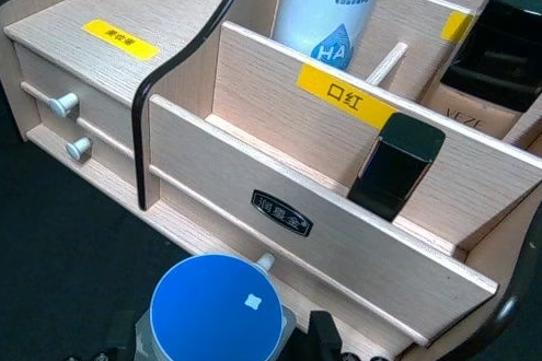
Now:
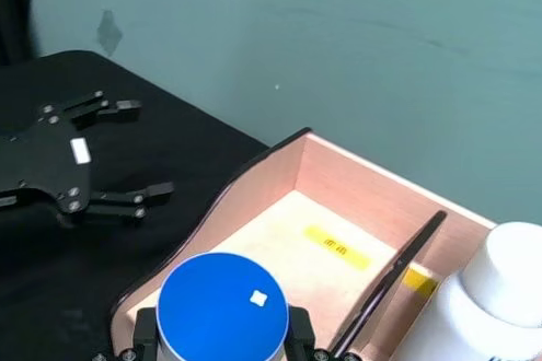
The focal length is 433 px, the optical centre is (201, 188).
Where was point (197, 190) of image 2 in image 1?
out of view
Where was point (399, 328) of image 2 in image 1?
hidden
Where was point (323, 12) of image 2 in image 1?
out of view
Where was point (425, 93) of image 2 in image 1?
out of view
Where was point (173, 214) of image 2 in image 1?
hidden
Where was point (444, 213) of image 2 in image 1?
out of view
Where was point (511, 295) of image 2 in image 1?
out of view
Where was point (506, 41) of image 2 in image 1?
out of view
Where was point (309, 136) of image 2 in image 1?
out of view
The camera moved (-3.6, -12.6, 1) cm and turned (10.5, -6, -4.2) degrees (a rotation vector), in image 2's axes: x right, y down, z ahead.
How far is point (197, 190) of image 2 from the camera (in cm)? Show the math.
Match in image 1: out of view, so can't triangulate
Depth by eye ≈ 47.9 cm
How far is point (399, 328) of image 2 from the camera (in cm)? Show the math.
Match in image 1: hidden, so can't triangulate
Depth by eye ≈ 26.7 cm
